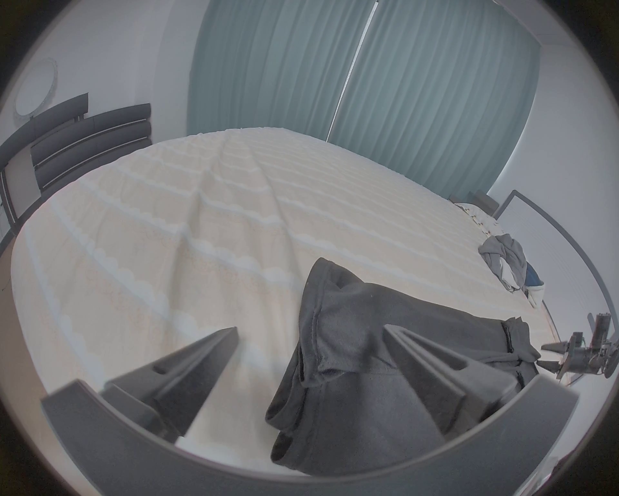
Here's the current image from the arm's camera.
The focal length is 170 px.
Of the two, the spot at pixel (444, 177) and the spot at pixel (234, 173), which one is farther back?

spot at pixel (444, 177)

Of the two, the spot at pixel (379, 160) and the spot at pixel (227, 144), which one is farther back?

spot at pixel (379, 160)

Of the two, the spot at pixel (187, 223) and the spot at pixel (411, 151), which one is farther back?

spot at pixel (411, 151)

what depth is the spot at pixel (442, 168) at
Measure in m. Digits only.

1.182

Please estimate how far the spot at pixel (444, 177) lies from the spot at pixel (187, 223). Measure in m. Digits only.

1.874

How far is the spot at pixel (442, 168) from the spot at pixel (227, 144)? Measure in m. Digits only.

1.699

